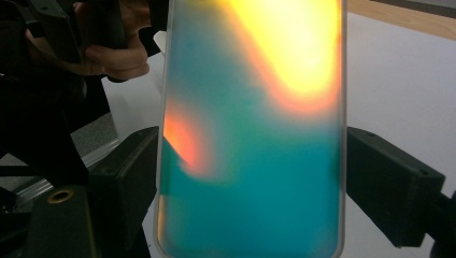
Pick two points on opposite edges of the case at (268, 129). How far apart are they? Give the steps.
Physical size ≈ 6.4 cm
Endpoints: (162, 129), (345, 129)
Size in the image = 345 - 162 = 183 px
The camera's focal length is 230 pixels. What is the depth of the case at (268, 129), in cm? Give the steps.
Depth = focal length · physical size / size in the image = 230 · 6.4 / 183 = 8.0 cm
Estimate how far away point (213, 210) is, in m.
0.08
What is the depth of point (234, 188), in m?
0.08
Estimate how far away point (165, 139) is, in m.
0.08
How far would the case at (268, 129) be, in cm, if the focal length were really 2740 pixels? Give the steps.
Depth = focal length · physical size / size in the image = 2740 · 6.4 / 183 = 95.8 cm
